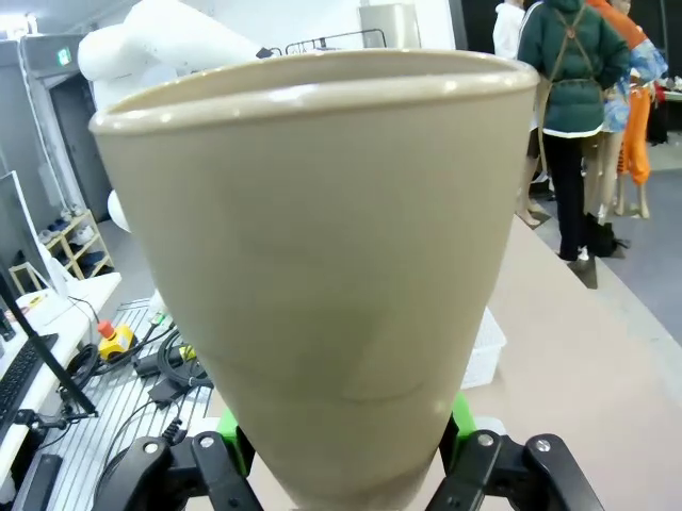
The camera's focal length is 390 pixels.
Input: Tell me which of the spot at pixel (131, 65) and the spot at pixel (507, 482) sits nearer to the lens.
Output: the spot at pixel (507, 482)
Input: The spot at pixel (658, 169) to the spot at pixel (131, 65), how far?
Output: 4.16 metres
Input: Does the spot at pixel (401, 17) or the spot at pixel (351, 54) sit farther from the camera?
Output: the spot at pixel (401, 17)
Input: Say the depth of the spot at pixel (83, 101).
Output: 3.46 metres
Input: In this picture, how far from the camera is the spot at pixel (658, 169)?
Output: 2.80 metres
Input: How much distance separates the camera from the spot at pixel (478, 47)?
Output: 3.25 metres
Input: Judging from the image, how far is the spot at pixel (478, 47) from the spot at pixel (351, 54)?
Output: 4.05 metres
